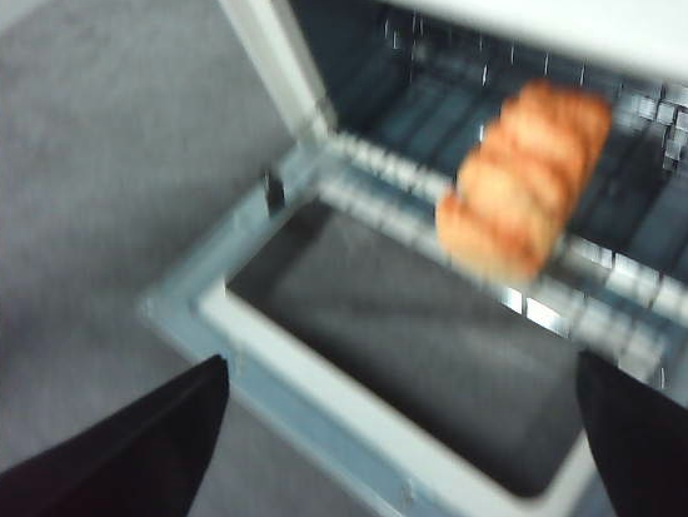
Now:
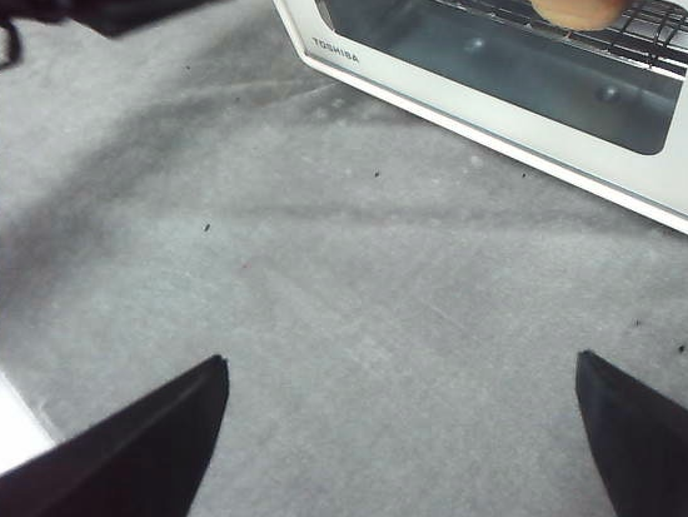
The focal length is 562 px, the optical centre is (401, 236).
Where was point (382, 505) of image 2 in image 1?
out of view
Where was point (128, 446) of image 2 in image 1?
on the gripper
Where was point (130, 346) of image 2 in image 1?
hidden
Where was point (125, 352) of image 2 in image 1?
hidden
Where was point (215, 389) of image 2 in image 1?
on the gripper
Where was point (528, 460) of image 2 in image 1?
out of view
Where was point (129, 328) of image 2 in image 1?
hidden
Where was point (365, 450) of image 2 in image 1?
out of view
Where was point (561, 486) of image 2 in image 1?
out of view
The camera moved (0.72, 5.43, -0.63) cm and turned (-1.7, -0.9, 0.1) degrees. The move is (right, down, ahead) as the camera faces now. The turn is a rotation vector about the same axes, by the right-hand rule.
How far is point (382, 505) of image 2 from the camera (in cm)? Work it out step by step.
Same point in image 1: out of view, so can't triangulate
Depth by eye: about 28.2 cm
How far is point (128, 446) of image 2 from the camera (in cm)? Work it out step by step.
Same point in image 1: it moves with the camera, so can't triangulate
Depth by eye: about 8.5 cm
